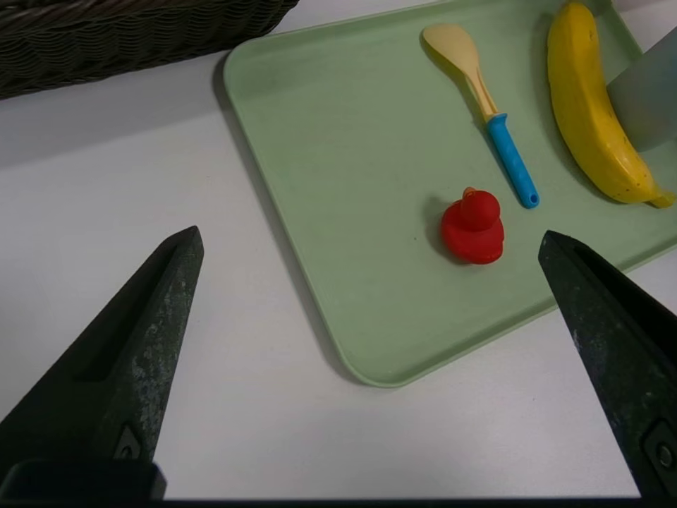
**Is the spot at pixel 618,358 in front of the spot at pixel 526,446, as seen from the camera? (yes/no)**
yes

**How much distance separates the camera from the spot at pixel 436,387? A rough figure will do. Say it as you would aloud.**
thirty centimetres

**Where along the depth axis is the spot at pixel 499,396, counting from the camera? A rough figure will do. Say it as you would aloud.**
thirty-one centimetres

